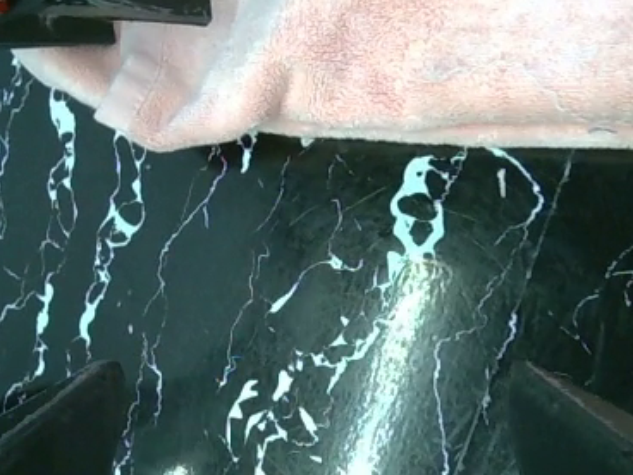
Input: Where along the depth axis is the point at (x=467, y=350), counting from the camera? Measure in inches.
Output: The camera depth at the point at (x=467, y=350) is 10.5 in.
Input: How much distance separates the camera from the point at (x=300, y=95)? Measure in inches.
Output: The depth of the point at (x=300, y=95) is 10.9 in.
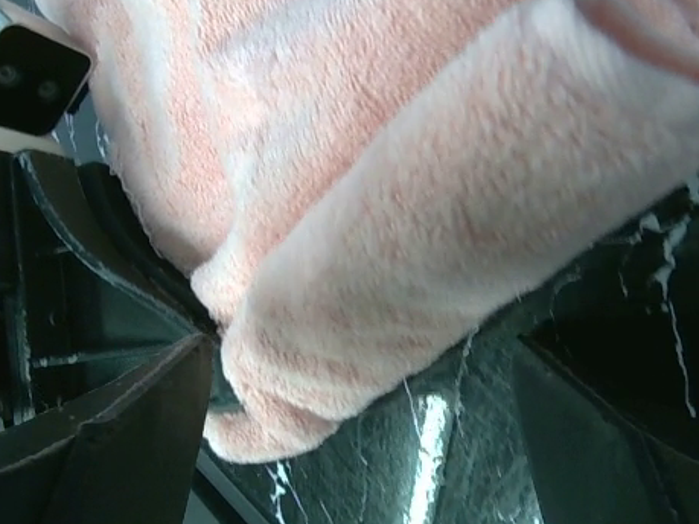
Input: Where along the depth axis is the point at (x=617, y=92), counting from the camera? Measure in inches.
Output: The camera depth at the point at (x=617, y=92) is 2.8 in.
Input: How much distance separates the camera from the point at (x=381, y=517)? Measure in inches.
Output: The depth of the point at (x=381, y=517) is 8.3 in.
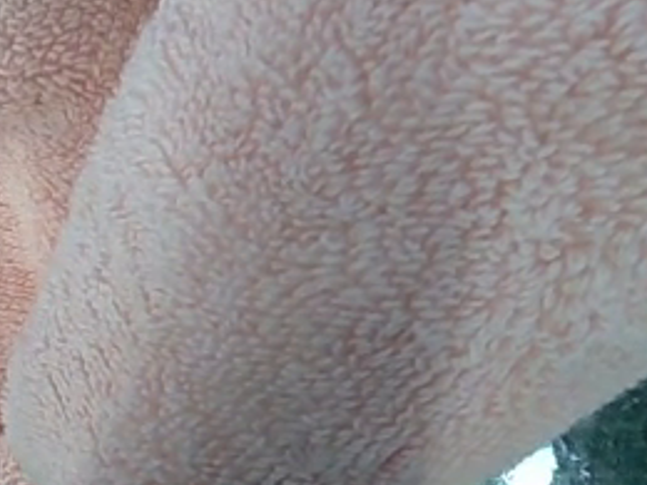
Input: Where along the depth axis is the point at (x=501, y=272), counting from the camera? Measure in inches.
Output: The camera depth at the point at (x=501, y=272) is 3.8 in.
Input: How much distance separates the camera from the point at (x=605, y=274)? Measure in inches.
Output: The depth of the point at (x=605, y=274) is 3.9 in.
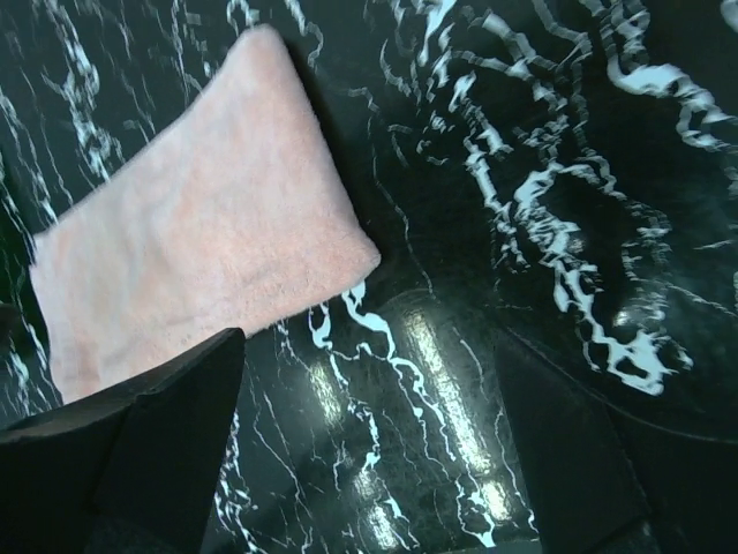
Input: Where along the depth axis is the point at (x=509, y=324), counting from the camera? Measure in inches.
Output: The camera depth at the point at (x=509, y=324) is 11.2 in.
Input: How much distance separates the camera from the point at (x=292, y=450)? Measure in inches.
Output: The depth of the point at (x=292, y=450) is 14.7 in.
